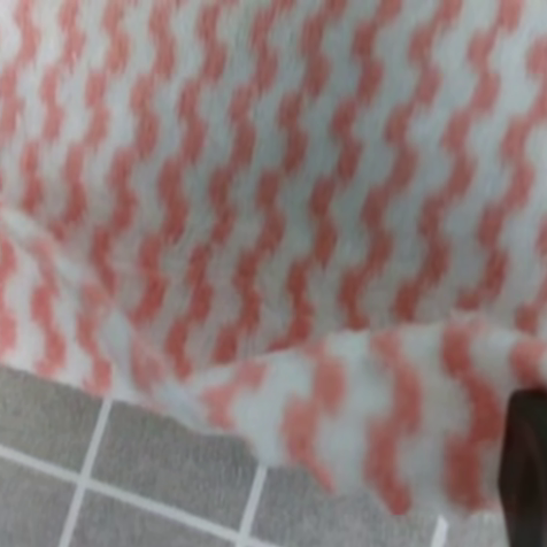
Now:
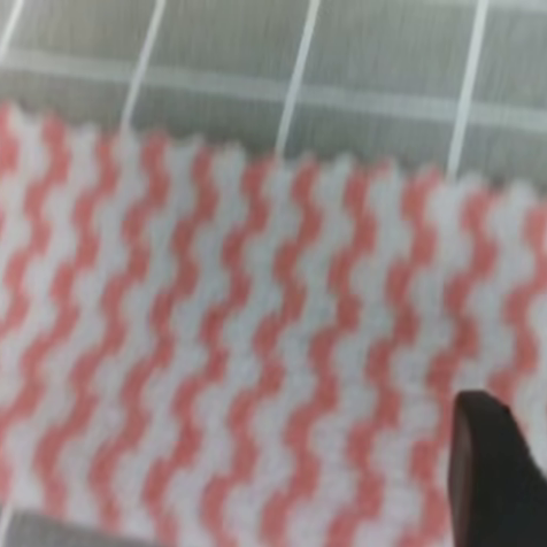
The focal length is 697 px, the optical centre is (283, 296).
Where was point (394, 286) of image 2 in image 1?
[535, 56]
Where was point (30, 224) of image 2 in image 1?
out of view
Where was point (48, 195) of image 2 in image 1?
out of view
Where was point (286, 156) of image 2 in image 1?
out of view
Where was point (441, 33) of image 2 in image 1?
out of view
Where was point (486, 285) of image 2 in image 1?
out of view
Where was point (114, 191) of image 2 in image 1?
out of view
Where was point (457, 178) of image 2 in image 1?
out of view
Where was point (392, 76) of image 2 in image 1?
out of view
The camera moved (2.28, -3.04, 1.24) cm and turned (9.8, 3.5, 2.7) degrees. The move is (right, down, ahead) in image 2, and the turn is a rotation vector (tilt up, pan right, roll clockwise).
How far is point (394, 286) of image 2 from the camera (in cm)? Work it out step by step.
In image 1: (535, 56)
Lens distortion: small
Without the rotation = (535, 56) rotated by (-9.8, -3.5, -2.7) degrees = (470, 177)
Shift in y = 177 - 286 = -109 px
Pixels from centre = 177 - 296 = -119 px
Depth = (focal length · move down - pixels from centre · move ahead) / shift = (697 · (-3.04) - (-119) · 1.24) / (-109) = (-2118.88 - (-147.56)) / (-109) = -1971.32 / (-109) = 18.1 cm
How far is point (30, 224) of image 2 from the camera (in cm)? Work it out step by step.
In image 1: out of view, so can't triangulate
Estimated depth ≈ 20.1 cm
